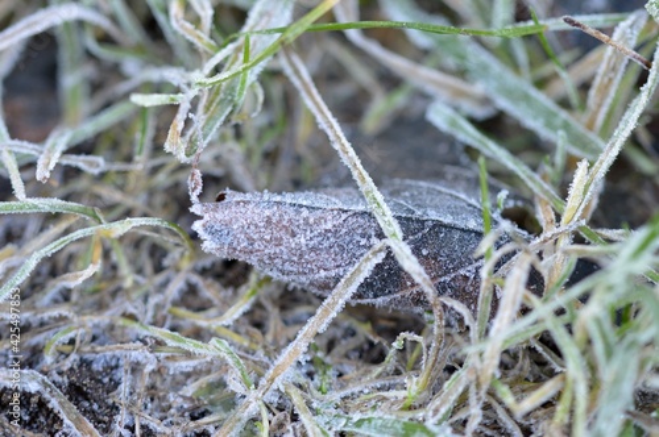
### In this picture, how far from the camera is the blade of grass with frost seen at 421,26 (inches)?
7.4

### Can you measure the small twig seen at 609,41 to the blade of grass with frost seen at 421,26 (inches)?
1.4

